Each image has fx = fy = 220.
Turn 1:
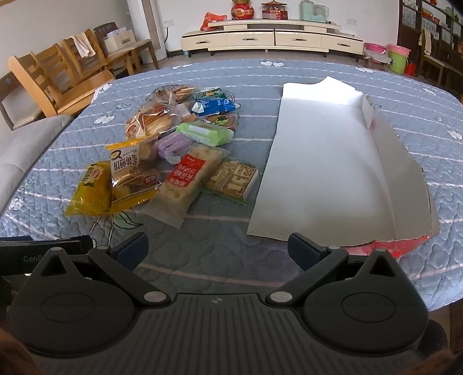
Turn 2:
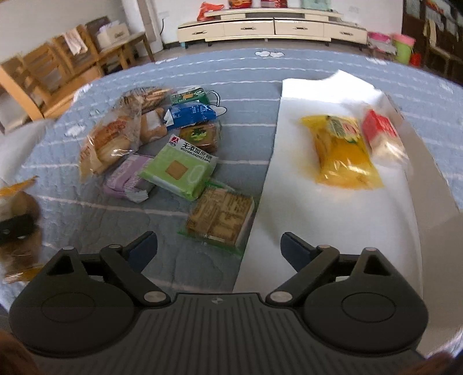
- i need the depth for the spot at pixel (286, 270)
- 129mm.
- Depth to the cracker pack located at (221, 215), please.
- 159mm.
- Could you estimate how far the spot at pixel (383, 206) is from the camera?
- 142mm.
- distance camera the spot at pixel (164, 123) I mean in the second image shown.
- 243mm.
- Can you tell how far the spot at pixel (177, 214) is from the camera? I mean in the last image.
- 172mm.
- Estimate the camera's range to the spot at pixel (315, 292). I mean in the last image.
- 57mm.
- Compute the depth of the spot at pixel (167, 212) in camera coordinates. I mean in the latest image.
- 174mm.
